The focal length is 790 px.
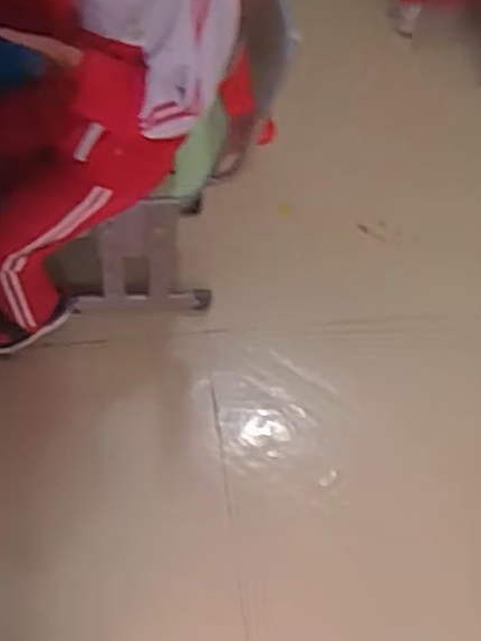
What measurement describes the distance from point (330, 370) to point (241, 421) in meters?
0.229

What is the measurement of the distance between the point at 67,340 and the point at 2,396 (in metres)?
0.200

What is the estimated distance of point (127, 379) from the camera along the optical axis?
1737 mm

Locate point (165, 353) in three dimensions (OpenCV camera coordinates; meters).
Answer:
(-0.169, 0.076, 1.760)

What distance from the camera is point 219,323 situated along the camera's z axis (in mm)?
1803

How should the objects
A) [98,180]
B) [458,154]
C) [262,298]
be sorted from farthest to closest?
[458,154], [262,298], [98,180]

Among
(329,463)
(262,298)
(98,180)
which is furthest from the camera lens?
(262,298)

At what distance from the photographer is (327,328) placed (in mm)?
1812

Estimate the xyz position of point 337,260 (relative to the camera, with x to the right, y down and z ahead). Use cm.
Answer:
(23.9, -14.9, 199.9)

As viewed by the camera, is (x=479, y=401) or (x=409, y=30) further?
(x=409, y=30)

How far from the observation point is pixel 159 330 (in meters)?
1.777

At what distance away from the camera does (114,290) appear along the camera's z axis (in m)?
1.780

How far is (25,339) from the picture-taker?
5.289 ft

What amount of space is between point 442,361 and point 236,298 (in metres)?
0.477

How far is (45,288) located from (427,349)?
2.775ft

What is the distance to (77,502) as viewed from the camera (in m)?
1.709

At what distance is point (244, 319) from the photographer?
1815 millimetres

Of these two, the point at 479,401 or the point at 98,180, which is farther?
the point at 479,401

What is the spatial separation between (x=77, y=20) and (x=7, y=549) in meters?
1.113

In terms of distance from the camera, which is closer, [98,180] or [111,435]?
[98,180]

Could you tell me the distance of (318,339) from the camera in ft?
5.896

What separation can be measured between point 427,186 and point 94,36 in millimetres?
1461

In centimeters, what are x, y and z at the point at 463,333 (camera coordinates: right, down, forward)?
(49.6, 3.1, 181.6)
